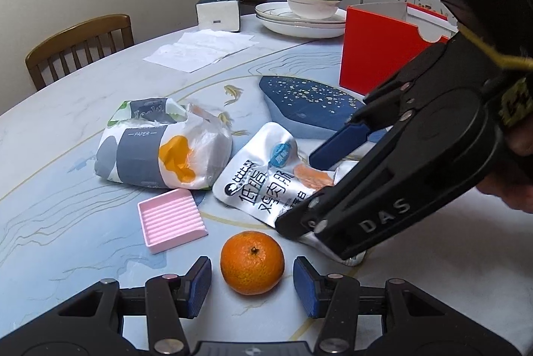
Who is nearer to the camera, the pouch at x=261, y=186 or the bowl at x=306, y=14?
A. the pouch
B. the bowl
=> A.
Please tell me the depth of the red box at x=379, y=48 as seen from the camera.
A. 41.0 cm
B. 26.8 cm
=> B.
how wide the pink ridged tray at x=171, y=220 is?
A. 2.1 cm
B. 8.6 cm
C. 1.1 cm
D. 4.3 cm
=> D.
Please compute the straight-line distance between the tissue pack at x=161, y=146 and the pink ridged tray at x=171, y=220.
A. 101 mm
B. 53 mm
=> B.
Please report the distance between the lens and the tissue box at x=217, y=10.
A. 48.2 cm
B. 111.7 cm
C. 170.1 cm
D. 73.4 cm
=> A.
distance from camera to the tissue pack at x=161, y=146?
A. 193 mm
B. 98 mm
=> A.
